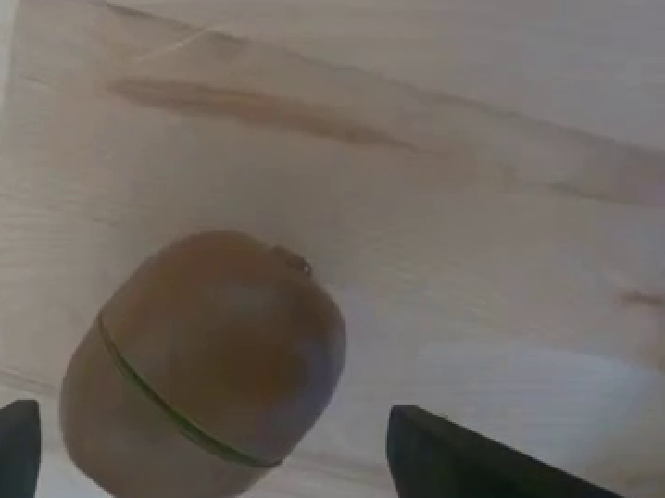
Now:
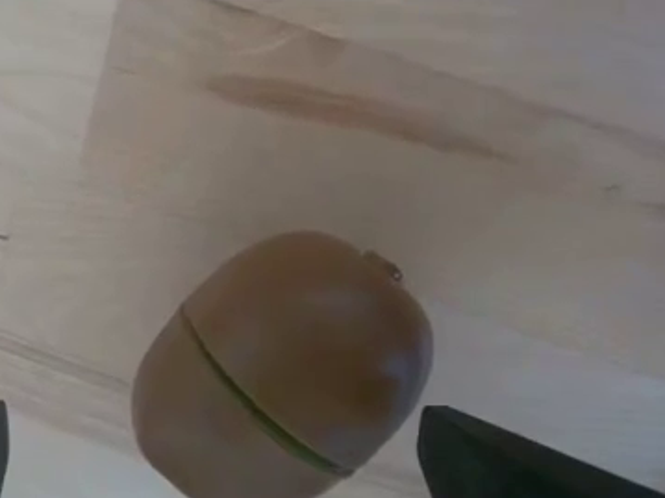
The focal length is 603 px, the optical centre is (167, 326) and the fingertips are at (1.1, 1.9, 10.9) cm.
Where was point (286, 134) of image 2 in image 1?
[196, 134]
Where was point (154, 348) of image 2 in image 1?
[76, 357]
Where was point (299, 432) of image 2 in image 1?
[217, 430]
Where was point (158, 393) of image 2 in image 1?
[81, 401]
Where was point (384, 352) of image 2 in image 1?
[296, 346]
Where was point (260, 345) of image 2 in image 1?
[175, 347]
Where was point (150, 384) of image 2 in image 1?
[75, 392]
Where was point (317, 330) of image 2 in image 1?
[227, 329]
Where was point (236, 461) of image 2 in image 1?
[160, 463]
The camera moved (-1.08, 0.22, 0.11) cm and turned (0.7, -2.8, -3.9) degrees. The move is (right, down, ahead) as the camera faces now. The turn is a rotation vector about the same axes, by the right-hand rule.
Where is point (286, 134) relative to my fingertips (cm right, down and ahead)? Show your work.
Same point in image 1: (196, 134)
Lens distortion: small
Without the rotation = (196, 134) rotated by (-0.7, 2.8, 3.9) degrees = (238, 145)
Parallax in x = 238 - 286 = -48 px
Pixels from centre = 238 - 167 = 71 px
Depth = (focal length * move right - pixels from centre * move ahead) / parallax = (603 * (-1.08) - 71 * 0.11) / (-48) = (-651.24 - 7.81) / (-48) = -659.05 / (-48) = 13.7 cm
Right of the camera = (x - centre x) * depth / focal length = (286 - 167) * 13.7 / 603 = 2.7 cm
Down from the camera = (y - centre y) * depth / focal length = (134 - 326) * 13.7 / 603 = -4.4 cm
From the fingertips = (right, down, depth) - fingertips = (2.7, -4.4, 13.7) - (1.1, 1.9, 10.9) = (1.6, -6.3, 2.8) cm
Between the fingers? no
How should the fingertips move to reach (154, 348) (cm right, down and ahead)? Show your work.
Same point in image 1: (76, 357)
Lens distortion: small
Without the rotation = (76, 357) rotated by (-0.7, 2.8, 3.9) degrees = (104, 359)
Parallax in x = 104 - 154 = -50 px
Pixels from centre = 104 - 167 = -63 px
Depth = (focal length * move right - pixels from centre * move ahead) / parallax = (603 * (-1.08) - (-63) * 0.11) / (-50) = (-651.24 - (-6.93)) / (-50) = -644.31 / (-50) = 12.9 cm
Right of the camera = (x - centre x) * depth / focal length = (154 - 167) * 12.9 / 603 = -0.3 cm
Down from the camera = (y - centre y) * depth / focal length = (348 - 326) * 12.9 / 603 = 0.5 cm
From the fingertips = (right, down, depth) - fingertips = (-0.3, 0.5, 12.9) - (1.1, 1.9, 10.9) = (-1.4, -1.4, 2.0) cm
Between the fingers? no
